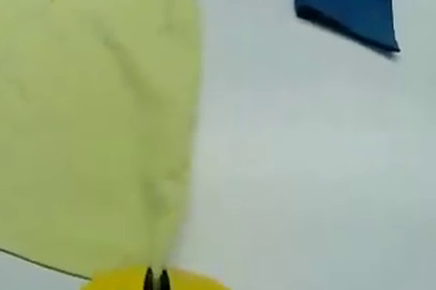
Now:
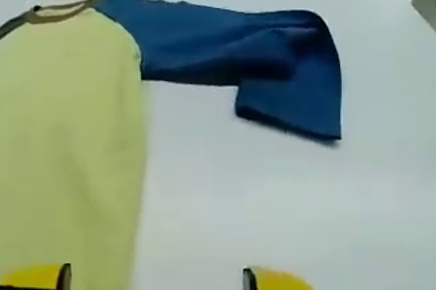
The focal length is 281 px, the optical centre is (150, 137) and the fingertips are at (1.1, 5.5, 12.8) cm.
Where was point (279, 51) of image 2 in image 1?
out of view
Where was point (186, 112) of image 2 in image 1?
[244, 7]
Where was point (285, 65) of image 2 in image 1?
out of view
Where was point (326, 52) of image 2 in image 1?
out of view
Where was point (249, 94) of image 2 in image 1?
out of view
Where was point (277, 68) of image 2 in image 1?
out of view
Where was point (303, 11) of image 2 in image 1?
out of view
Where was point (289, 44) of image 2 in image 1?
out of view
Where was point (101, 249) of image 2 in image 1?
[155, 137]
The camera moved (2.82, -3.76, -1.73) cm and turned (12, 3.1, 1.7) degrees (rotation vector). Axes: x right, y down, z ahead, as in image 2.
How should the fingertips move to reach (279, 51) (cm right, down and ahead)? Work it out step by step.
In image 1: out of view, so can't triangulate
Estimated depth ~ 22.3 cm
Right of the camera ~ 11.5 cm
Down from the camera ~ -7.7 cm
From the fingertips = (right, down, depth) - fingertips = (11.5, -7.7, 22.3) - (1.1, 5.5, 12.8) = (10.4, -13.2, 9.5) cm
If I closed now, would that point be between the fingertips? no
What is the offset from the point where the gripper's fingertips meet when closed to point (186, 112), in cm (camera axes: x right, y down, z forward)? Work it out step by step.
In image 1: (244, 7)
Lens distortion: too large to triangulate
Estimated depth ~ 22.2 cm
Right of the camera = (x - centre x) * depth / focal length = (186 - 150) * 22.2 / 281 = 2.8 cm
Down from the camera = (y - centre y) * depth / focal length = (112 - 137) * 22.2 / 281 = -2.0 cm
From the fingertips = (right, down, depth) - fingertips = (2.8, -2.0, 22.2) - (1.1, 5.5, 12.8) = (1.7, -7.5, 9.4) cm
If I closed now, would that point be between the fingertips? no
